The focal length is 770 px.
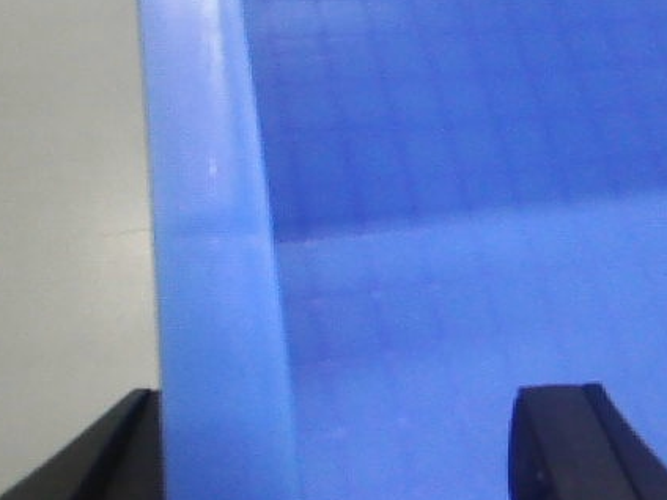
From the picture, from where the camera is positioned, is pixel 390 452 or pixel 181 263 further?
pixel 390 452

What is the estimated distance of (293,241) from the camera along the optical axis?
0.282 metres

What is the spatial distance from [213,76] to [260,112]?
0.175 metres

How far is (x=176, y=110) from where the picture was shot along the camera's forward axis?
12.8 cm

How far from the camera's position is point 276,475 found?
9.9cm

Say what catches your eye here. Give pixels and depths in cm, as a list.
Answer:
- blue bin [538,101]: 29.8 cm

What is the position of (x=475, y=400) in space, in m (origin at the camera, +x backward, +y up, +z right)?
(-0.256, -0.049, 0.047)

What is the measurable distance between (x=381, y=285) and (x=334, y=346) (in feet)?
0.088

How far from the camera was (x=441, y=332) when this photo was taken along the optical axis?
0.861 feet

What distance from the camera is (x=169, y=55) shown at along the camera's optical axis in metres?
0.134

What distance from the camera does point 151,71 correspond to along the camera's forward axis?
0.437 feet

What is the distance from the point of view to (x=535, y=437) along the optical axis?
9.6 centimetres

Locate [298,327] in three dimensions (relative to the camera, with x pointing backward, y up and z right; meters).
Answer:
(-0.266, -0.026, -0.012)

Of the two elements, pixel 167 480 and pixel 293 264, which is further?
pixel 293 264

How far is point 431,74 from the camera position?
30.0 centimetres

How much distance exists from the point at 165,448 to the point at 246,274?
30 millimetres

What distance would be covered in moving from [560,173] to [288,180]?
0.103m
